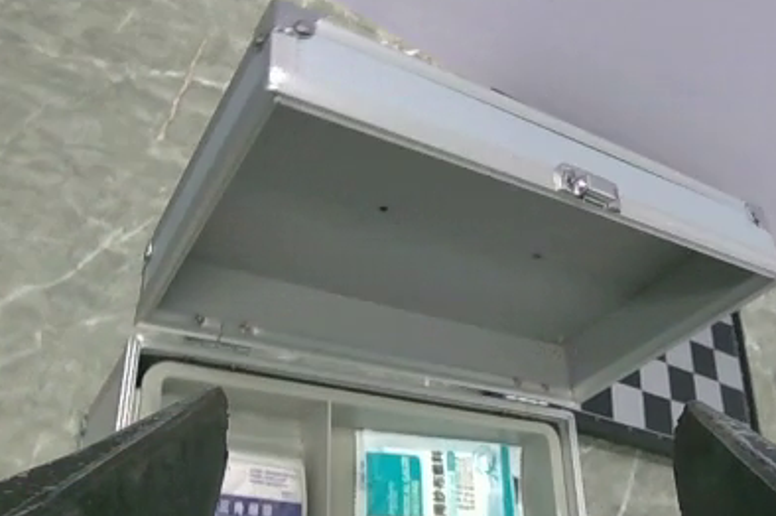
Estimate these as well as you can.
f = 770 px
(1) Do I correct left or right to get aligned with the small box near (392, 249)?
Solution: left
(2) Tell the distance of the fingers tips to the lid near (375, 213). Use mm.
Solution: 204 millimetres
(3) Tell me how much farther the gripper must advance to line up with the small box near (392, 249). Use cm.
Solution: 17.8 centimetres
